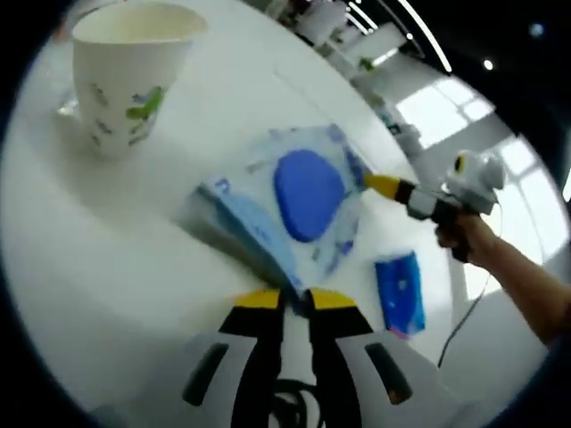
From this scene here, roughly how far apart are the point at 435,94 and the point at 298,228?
175.93 inches

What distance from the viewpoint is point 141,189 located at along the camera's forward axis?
3.25 inches

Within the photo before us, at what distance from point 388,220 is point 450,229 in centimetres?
14.4

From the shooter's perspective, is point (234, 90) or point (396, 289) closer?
point (234, 90)

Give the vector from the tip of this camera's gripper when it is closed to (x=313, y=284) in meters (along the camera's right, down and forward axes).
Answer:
(0.018, 0.007, 0.012)

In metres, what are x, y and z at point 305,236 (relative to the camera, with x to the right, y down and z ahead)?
(0.009, 0.020, 0.139)

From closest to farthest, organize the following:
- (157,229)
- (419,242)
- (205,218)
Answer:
1. (157,229)
2. (205,218)
3. (419,242)

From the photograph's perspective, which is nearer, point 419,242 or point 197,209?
point 197,209

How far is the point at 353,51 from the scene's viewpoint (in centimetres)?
342.7

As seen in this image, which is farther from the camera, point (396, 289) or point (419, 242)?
point (419, 242)

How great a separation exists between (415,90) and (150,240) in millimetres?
4828

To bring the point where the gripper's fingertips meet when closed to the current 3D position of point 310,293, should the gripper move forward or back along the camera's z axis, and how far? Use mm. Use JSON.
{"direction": "back", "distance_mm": 19}

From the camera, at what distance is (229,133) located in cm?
14.3

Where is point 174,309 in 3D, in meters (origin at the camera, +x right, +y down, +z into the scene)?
(-0.061, 0.052, 0.074)

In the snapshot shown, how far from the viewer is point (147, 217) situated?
8.1 cm

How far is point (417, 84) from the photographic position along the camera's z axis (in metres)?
2.938

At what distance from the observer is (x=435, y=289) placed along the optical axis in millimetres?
517

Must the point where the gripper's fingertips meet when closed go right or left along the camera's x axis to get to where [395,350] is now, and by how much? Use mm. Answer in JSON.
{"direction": "right", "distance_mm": 39}

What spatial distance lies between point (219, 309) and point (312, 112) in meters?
0.285

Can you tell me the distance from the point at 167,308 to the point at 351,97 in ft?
2.396

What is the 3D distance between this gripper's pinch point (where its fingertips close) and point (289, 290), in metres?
0.008

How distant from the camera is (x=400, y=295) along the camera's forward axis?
212mm

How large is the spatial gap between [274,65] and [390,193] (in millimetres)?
280

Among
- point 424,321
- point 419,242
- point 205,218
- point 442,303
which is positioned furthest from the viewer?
point 442,303

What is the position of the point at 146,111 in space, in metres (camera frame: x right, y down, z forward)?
(-0.069, -0.046, 0.061)

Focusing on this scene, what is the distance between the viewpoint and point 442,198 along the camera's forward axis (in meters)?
0.166

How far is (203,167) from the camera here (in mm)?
117
